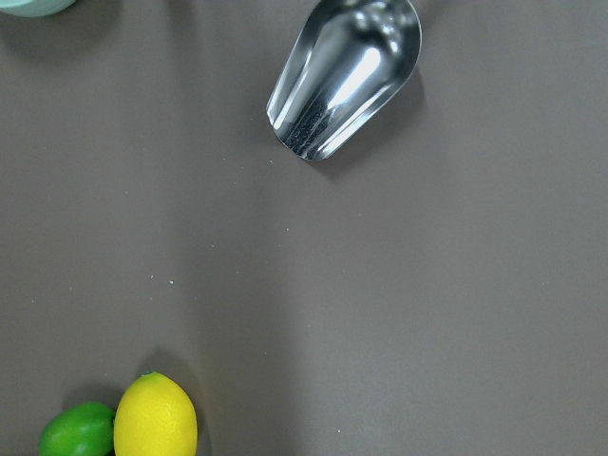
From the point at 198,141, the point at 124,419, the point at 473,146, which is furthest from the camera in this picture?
the point at 198,141

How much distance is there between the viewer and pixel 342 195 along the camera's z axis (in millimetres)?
392

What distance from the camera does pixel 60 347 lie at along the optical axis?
41.9cm

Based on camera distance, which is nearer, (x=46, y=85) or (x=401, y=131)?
(x=401, y=131)

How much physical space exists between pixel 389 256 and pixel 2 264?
373 millimetres

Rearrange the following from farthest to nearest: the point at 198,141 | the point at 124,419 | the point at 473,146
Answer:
the point at 198,141, the point at 473,146, the point at 124,419

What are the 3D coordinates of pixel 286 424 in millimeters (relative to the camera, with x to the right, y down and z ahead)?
(-17, 177, 393)

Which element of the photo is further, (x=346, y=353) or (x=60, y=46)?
(x=60, y=46)

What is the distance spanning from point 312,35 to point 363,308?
0.237m

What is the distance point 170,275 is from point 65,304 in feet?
0.359

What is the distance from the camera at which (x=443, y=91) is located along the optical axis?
0.384 m

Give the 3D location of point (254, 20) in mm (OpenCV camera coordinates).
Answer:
(-47, -191, 406)

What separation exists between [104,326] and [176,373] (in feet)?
0.269

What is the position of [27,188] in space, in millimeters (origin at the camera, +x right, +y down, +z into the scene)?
(-271, -37, 428)

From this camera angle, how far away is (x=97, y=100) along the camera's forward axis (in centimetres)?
42.2

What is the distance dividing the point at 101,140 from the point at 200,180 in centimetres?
10.7

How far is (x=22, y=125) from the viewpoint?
0.430 m

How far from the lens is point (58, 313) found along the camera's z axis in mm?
421

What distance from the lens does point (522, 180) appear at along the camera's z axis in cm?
37.5

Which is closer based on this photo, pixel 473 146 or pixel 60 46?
pixel 473 146

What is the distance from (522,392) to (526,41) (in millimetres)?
301

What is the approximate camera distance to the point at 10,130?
431 millimetres

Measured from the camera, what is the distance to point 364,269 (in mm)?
388
